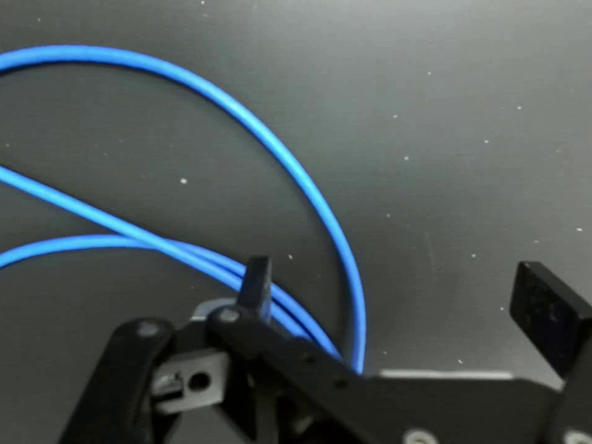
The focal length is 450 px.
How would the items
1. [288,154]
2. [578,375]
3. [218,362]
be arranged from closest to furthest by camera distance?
[578,375], [218,362], [288,154]

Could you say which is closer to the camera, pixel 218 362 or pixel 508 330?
pixel 218 362

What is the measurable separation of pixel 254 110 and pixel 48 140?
9.3cm

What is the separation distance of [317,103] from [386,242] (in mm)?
71

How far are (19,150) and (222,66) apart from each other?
0.10m

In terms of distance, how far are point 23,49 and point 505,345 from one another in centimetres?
25.9

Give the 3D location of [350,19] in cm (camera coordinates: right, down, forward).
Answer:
(2.2, -8.3, 18.5)

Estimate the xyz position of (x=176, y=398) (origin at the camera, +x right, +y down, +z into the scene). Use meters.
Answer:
(-0.029, 0.044, 0.113)

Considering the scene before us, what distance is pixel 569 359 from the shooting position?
0.412ft

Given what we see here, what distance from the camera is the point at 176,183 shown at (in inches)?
8.16

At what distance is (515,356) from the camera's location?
0.23 meters

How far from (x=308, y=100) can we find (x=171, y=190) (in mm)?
74

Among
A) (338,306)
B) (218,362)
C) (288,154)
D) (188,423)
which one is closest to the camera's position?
(218,362)

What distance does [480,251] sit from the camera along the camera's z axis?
211 mm

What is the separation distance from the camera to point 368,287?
217 mm

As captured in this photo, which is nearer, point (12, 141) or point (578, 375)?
point (578, 375)

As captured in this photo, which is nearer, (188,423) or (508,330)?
(508,330)

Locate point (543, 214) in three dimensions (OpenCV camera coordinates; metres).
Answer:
(0.114, -0.004, 0.204)

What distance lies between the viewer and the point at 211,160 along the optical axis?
20.4 cm

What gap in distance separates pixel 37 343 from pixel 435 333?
200 millimetres

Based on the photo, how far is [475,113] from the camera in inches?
7.62

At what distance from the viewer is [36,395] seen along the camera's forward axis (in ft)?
0.79

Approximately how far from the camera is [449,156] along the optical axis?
0.652 ft
